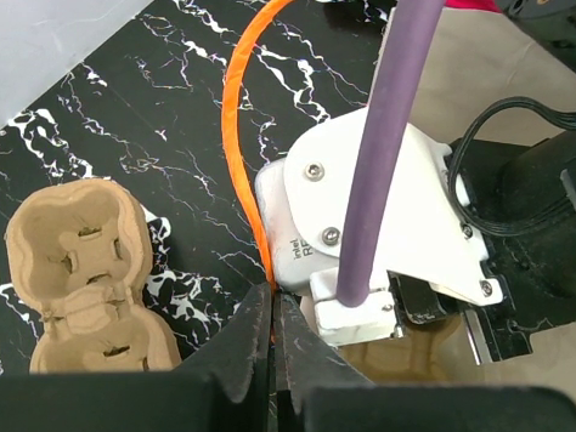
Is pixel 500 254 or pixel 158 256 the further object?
pixel 158 256

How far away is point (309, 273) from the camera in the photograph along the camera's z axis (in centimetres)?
13.4

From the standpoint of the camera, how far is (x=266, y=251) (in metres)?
0.141

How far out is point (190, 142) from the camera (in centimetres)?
47.2

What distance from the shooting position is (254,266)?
0.429 metres

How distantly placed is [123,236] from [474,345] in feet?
0.960

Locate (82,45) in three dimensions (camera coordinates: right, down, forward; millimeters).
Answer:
(-215, -178, 498)

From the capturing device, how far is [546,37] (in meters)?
0.101

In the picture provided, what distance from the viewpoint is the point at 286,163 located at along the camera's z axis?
14.0cm

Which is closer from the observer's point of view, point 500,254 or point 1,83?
point 500,254

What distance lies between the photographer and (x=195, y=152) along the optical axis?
46.8 cm

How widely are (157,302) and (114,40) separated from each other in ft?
0.958

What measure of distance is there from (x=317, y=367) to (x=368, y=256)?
28 millimetres

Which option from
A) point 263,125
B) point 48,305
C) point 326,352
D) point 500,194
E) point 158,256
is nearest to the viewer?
point 326,352

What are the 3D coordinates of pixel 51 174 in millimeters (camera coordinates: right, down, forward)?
(-236, -42, 470)

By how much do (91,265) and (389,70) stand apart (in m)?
0.385

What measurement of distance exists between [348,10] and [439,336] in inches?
13.75

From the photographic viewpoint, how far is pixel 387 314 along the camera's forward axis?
4.51 inches

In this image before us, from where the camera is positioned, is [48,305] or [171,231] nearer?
[48,305]

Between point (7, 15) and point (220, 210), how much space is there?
0.827ft

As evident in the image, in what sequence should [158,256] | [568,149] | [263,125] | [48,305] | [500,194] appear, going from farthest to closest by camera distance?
[263,125], [158,256], [48,305], [500,194], [568,149]

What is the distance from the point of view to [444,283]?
0.140 meters

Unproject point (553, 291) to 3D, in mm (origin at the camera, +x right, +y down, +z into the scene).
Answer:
(92, 26, 163)
